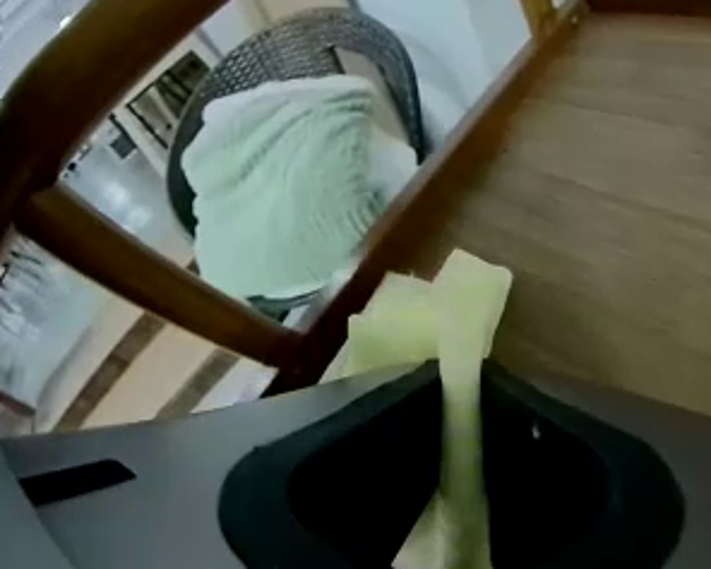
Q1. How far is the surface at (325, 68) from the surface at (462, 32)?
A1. Roughly 331 millimetres

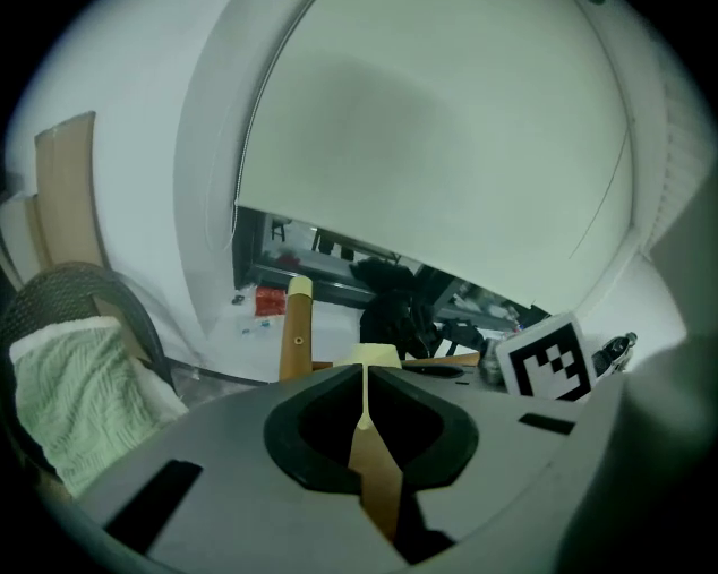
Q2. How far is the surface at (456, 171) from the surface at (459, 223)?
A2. Roughly 169 millimetres

